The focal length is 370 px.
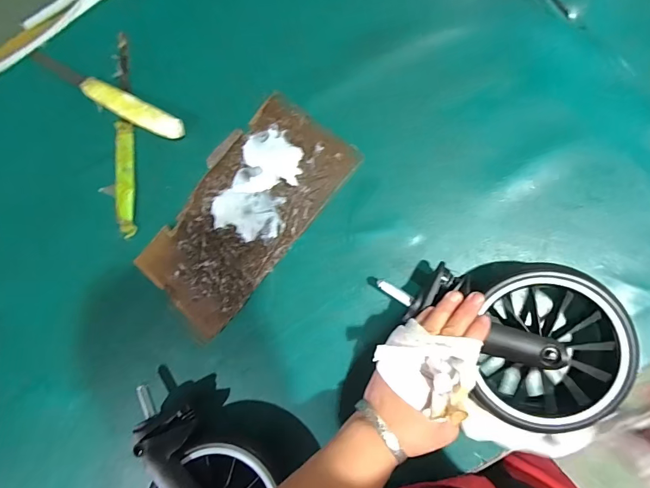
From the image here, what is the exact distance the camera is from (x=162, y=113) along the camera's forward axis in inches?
19.49

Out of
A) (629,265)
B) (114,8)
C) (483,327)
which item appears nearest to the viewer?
(483,327)

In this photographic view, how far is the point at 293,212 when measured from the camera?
18.74 inches

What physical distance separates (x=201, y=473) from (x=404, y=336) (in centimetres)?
27.0

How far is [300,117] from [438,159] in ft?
0.600

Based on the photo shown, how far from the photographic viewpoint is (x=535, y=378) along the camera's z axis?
0.407 meters

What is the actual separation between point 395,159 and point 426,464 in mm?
357

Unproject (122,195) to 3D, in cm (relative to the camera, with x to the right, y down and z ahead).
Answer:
(-27.2, -6.5, 50.2)

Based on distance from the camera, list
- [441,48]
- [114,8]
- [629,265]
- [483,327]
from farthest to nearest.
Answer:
[114,8] → [441,48] → [629,265] → [483,327]

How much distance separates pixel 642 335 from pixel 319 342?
35.3 cm

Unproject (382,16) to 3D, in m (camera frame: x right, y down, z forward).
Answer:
(0.075, -0.296, 0.487)

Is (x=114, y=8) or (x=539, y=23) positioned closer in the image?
(x=539, y=23)

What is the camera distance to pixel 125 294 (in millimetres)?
528

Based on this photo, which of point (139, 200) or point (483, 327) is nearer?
point (483, 327)

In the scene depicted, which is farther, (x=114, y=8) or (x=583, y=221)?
(x=114, y=8)

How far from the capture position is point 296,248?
472 millimetres

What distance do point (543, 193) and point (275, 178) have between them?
0.320 meters

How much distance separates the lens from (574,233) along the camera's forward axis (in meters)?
0.430

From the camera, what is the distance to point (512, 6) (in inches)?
18.08

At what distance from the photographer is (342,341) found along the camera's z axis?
45.6 cm

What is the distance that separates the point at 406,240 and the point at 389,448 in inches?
8.98

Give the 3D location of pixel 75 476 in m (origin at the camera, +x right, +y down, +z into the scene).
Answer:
(-0.320, 0.299, 0.481)

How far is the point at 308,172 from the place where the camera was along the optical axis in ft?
1.563
